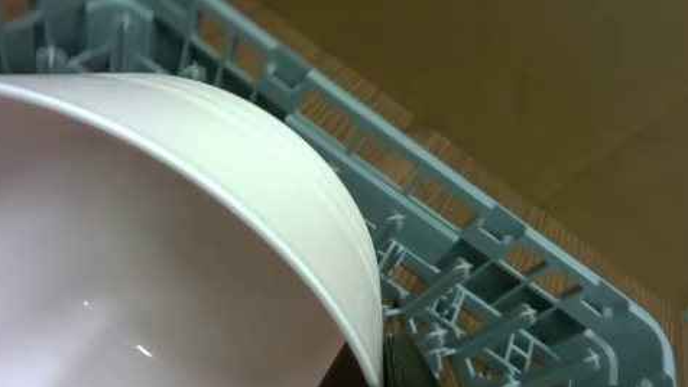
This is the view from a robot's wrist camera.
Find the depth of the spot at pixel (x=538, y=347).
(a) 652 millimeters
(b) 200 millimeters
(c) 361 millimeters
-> c
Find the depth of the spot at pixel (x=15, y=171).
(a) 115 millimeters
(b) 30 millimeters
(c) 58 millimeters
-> a
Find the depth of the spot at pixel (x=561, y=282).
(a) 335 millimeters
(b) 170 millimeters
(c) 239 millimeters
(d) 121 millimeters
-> a
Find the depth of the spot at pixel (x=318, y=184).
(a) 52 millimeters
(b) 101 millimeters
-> b
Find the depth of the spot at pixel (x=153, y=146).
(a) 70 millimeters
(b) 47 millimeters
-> a
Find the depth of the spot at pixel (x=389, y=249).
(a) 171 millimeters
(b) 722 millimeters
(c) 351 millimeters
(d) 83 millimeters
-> c
